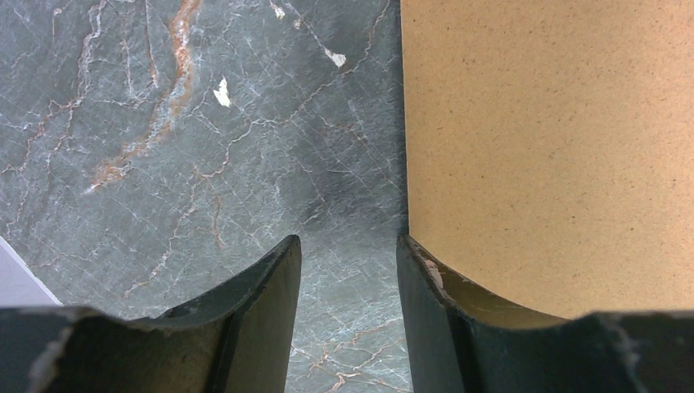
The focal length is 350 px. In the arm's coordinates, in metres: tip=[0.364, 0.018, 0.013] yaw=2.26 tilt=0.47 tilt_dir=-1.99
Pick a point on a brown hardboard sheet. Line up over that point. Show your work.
Brown hardboard sheet: at (550, 82)
Where the gripper would land: (351, 233)
Offset right in the image ≈ 0.065 m
Offset up in the image ≈ 0.065 m
Image right, in the arm's axes = (cos(yaw), sin(yaw)) = (cos(2.26), sin(2.26)) = (-0.636, 0.772)
Image up, in the arm's axes = (-sin(yaw), cos(yaw)) = (-0.772, -0.636)
Move = offset right · image right + offset up · image up = 0.065 · (-0.636, 0.772) + 0.065 · (-0.772, -0.636) = (-0.092, 0.009) m
New position = tip + move = (0.364, 0.018) + (-0.092, 0.009) = (0.272, 0.027) m
Distance to move = √((-0.092)² + 0.009²) = 0.092 m
Lined up before the move (within 0.02 m)? 0.092 ≥ 0.02, so no
